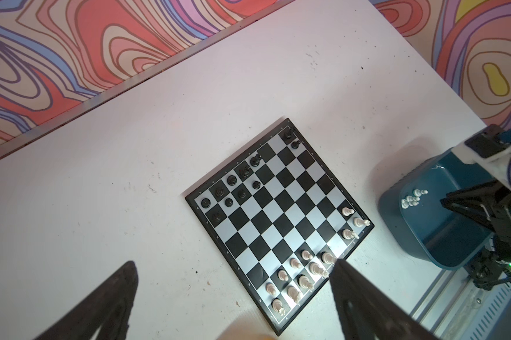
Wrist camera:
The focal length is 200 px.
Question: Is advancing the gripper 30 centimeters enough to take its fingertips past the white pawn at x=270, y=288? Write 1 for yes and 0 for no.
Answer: 1

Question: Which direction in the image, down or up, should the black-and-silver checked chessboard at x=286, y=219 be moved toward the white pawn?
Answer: Down

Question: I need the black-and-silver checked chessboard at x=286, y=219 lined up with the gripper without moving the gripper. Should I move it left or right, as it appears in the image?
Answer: Left

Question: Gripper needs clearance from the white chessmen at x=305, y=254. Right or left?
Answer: Left

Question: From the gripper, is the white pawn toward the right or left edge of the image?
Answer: Right

